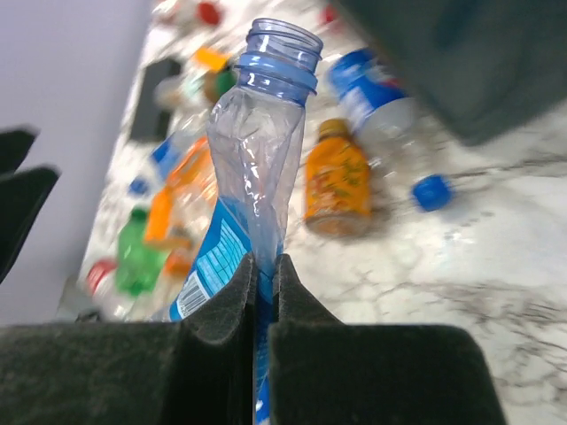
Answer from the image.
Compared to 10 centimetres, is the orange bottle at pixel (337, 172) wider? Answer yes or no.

no

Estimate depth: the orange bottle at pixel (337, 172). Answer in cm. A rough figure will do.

32 centimetres

